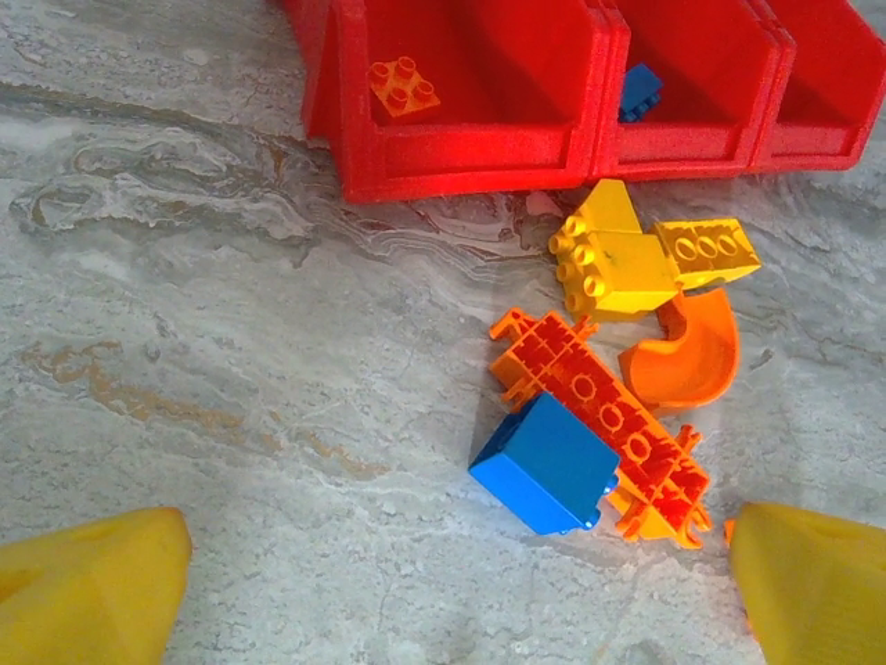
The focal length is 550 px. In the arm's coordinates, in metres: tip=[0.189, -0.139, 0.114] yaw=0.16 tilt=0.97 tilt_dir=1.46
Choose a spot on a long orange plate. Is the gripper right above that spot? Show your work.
Long orange plate: pixel (608, 417)
Going straight down, the gripper lands at: (344, 573)
Gap right in the image ≈ 0.099 m
Gap up in the image ≈ 0.060 m
Image right, in the arm's axes = (cos(yaw), sin(yaw)) = (cos(0.16), sin(0.16)) = (0.987, 0.159)
Image up, in the arm's axes = (-sin(yaw), cos(yaw)) = (-0.159, 0.987)
Move = gap right · image right + gap up · image up = 0.099 · (0.987, 0.159) + 0.060 · (-0.159, 0.987) = (0.088, 0.075) m
Goal = tip + move = (0.189, -0.139) + (0.088, 0.075) = (0.277, -0.064) m
Distance to move = √(0.088² + 0.075²) = 0.116 m
Lined up (within 0.02 m)? 0.116 ≥ 0.02, so no
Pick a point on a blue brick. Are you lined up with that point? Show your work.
Blue brick: pixel (547, 466)
Going straight down, the gripper lands at: (344, 573)
Gap right in the image ≈ 0.061 m
Gap up in the image ≈ 0.034 m
Image right, in the arm's axes = (cos(yaw), sin(yaw)) = (cos(0.16), sin(0.16)) = (0.987, 0.159)
Image up, in the arm's axes = (-sin(yaw), cos(yaw)) = (-0.159, 0.987)
Move = gap right · image right + gap up · image up = 0.061 · (0.987, 0.159) + 0.034 · (-0.159, 0.987) = (0.055, 0.043) m
Goal = tip + move = (0.189, -0.139) + (0.055, 0.043) = (0.244, -0.096) m
Distance to move = √(0.055² + 0.043²) = 0.070 m
Lined up (within 0.02 m)? 0.070 ≥ 0.02, so no
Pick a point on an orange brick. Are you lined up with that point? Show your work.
Orange brick: pixel (402, 85)
Going straight down, the gripper lands at: (344, 573)
Gap right in the image ≈ 0.006 m
Gap up in the image ≈ 0.223 m
Image right, in the arm's axes = (cos(yaw), sin(yaw)) = (cos(0.16), sin(0.16)) = (0.987, 0.159)
Image up, in the arm's axes = (-sin(yaw), cos(yaw)) = (-0.159, 0.987)
Move = gap right · image right + gap up · image up = 0.006 · (0.987, 0.159) + 0.223 · (-0.159, 0.987) = (-0.030, 0.221) m
Goal = tip + move = (0.189, -0.139) + (-0.030, 0.221) = (0.159, 0.082) m
Distance to move = √((-0.030)² + 0.221²) = 0.223 m
Lined up (within 0.02 m)? 0.223 ≥ 0.02, so no
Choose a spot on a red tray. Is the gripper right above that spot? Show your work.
Red tray: pixel (456, 153)
Going straight down, the gripper lands at: (344, 573)
Gap right in the image ≈ 0.024 m
Gap up in the image ≈ 0.157 m
Image right, in the arm's axes = (cos(yaw), sin(yaw)) = (cos(0.16), sin(0.16)) = (0.987, 0.159)
Image up, in the arm's axes = (-sin(yaw), cos(yaw)) = (-0.159, 0.987)
Move = gap right · image right + gap up · image up = 0.024 · (0.987, 0.159) + 0.157 · (-0.159, 0.987) = (-0.001, 0.159) m
Goal = tip + move = (0.189, -0.139) + (-0.001, 0.159) = (0.188, 0.020) m
Distance to move = √((-0.001)² + 0.159²) = 0.159 m
Lined up (within 0.02 m)? 0.159 ≥ 0.02, so no
